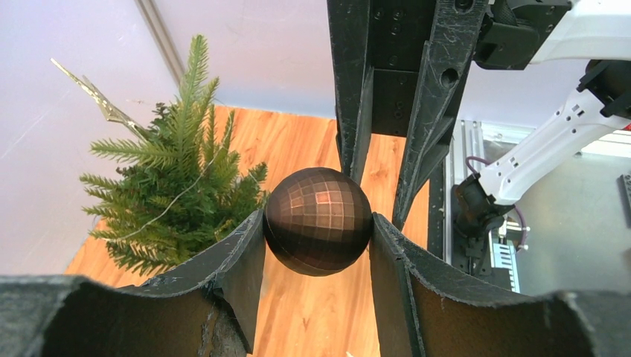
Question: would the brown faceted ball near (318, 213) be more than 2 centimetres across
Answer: yes

